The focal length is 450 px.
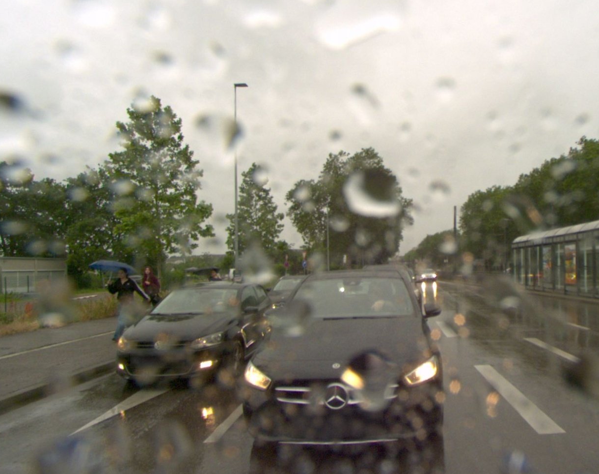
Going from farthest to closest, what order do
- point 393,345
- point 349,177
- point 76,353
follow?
1. point 349,177
2. point 76,353
3. point 393,345

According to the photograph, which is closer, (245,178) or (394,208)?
(245,178)

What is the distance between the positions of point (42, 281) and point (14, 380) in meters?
56.0

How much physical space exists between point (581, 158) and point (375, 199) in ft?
92.1

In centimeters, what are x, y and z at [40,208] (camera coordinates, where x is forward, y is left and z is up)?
(6421, 3140, 327)

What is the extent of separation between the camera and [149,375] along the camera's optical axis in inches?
243

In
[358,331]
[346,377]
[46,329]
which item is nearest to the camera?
[346,377]

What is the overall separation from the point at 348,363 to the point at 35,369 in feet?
22.6

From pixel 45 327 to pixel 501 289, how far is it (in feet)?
78.1

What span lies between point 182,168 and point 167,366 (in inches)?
626

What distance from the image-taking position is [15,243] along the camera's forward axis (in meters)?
65.1

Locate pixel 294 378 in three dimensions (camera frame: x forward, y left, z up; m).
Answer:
(3.50, 0.01, -1.11)

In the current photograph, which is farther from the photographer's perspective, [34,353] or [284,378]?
[34,353]

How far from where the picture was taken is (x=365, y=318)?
18.2ft

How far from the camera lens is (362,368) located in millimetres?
3562

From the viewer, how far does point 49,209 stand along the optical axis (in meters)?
67.9

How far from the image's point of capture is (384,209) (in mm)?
62087

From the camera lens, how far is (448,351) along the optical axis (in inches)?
325

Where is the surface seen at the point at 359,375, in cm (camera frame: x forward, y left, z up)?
(339, -49, -108)

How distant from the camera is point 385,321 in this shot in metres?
5.16

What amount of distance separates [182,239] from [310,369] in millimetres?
16686

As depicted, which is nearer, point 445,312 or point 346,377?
point 346,377

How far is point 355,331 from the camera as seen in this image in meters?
4.59
